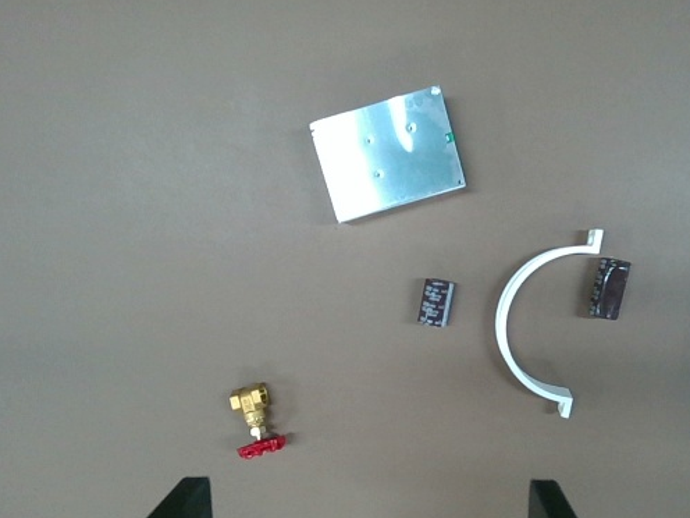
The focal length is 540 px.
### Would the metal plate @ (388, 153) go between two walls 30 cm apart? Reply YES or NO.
YES

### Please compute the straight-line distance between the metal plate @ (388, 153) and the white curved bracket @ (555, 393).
29.9 cm

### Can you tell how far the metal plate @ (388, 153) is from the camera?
51.9 cm

